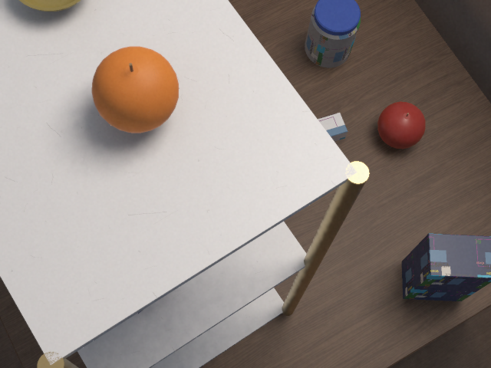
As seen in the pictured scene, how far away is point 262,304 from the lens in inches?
48.69

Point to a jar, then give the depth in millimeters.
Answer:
(332, 31), 1289 millimeters

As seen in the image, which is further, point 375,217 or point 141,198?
point 375,217

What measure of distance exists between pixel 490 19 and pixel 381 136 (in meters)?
0.292

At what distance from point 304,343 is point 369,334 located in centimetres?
10.8

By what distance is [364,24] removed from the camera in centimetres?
143.9

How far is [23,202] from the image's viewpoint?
2.068 ft

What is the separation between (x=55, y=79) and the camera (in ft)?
2.200

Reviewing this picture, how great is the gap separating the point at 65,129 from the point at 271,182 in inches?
7.22

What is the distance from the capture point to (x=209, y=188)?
2.105 ft

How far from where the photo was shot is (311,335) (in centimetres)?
123.2

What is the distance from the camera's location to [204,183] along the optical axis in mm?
643

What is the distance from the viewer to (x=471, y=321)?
2149 millimetres

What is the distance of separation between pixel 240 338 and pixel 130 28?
66.1 centimetres

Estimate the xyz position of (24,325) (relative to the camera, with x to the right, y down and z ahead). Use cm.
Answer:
(-35.6, 22.8, 121.8)

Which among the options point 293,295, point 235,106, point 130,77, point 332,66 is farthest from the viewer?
point 332,66

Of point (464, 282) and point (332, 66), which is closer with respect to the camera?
point (464, 282)

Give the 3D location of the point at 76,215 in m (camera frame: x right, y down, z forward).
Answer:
(-0.140, 0.026, 0.629)
